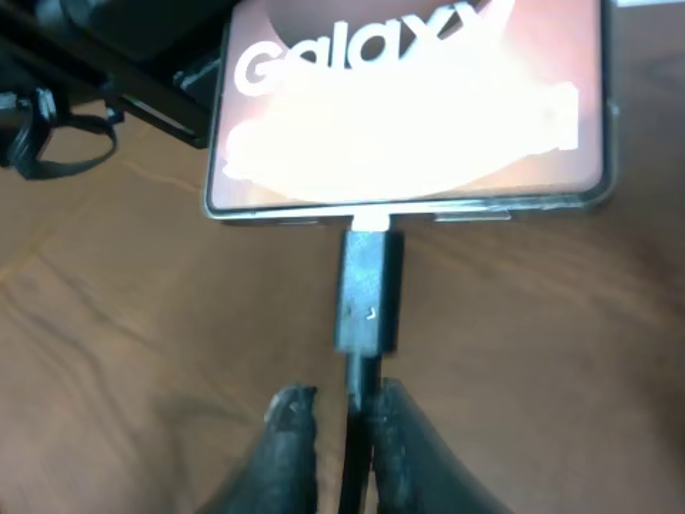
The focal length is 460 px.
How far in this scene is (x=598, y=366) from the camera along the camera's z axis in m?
0.281

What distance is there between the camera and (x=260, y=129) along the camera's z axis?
0.311 feet

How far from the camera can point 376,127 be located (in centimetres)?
8.5

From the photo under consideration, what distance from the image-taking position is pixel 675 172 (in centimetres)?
33.9

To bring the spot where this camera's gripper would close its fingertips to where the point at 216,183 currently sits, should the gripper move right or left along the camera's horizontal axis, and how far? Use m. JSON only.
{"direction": "left", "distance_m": 0.024}

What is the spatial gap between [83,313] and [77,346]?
0.050m

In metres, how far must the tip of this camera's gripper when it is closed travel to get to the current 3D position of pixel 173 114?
0.100

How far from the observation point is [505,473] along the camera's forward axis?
0.267 meters

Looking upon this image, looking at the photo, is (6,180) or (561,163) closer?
(561,163)

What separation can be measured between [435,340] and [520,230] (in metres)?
0.110

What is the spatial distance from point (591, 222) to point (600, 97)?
305mm

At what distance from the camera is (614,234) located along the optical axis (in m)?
0.329

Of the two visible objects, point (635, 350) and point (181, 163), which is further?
point (181, 163)

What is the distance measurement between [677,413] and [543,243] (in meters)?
0.138

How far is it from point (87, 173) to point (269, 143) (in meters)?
0.786

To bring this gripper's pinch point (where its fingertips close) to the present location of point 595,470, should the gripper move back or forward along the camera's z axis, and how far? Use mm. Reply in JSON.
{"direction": "forward", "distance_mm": 155}

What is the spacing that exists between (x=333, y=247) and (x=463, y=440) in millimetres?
211

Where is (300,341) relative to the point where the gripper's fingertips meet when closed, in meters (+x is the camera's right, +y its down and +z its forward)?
(-0.032, 0.036, 0.291)

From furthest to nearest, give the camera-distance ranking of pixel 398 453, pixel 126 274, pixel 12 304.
pixel 12 304
pixel 126 274
pixel 398 453

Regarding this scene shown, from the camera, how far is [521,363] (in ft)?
0.988

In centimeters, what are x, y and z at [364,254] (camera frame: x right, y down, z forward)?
(0.4, 0.0, 8.4)

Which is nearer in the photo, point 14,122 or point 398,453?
point 398,453

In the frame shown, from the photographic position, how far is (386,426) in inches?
2.96

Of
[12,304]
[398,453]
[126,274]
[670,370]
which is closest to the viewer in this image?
[398,453]

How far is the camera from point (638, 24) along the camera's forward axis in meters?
0.449

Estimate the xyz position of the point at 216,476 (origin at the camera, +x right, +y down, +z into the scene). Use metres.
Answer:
(-0.094, 0.163, 0.342)

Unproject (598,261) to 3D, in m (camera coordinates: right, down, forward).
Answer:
(0.176, 0.003, 0.321)
